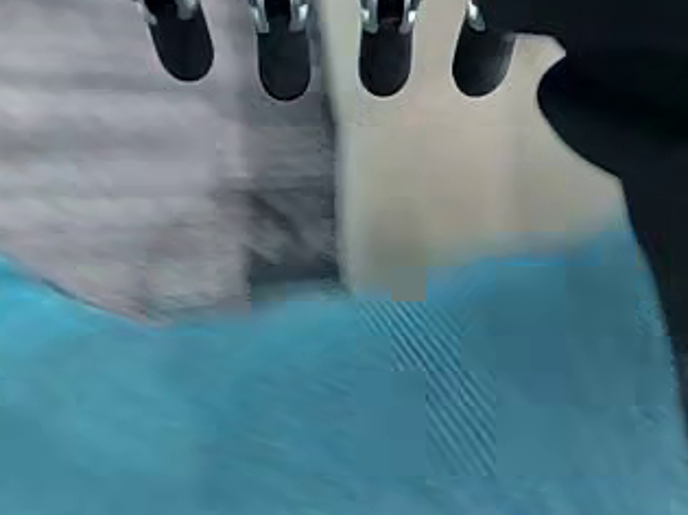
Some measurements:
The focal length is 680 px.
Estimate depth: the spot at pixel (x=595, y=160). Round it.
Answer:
approximately 0.07 meters
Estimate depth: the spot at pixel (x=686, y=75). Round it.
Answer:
approximately 0.05 meters
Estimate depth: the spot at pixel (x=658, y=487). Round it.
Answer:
approximately 0.15 meters
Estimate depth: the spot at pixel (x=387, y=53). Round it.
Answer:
approximately 0.17 meters
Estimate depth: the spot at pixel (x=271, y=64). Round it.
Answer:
approximately 0.18 meters
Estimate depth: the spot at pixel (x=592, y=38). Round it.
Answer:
approximately 0.06 meters
